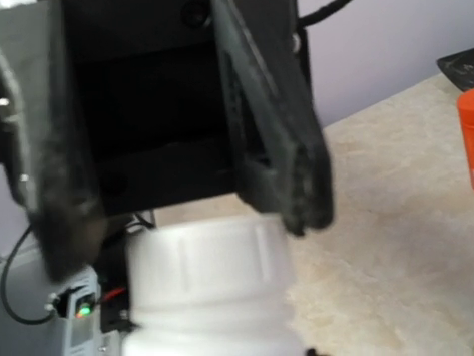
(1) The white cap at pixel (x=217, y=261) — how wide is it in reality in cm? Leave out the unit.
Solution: 1.3
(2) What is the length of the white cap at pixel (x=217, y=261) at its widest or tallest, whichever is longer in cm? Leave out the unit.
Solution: 2.7
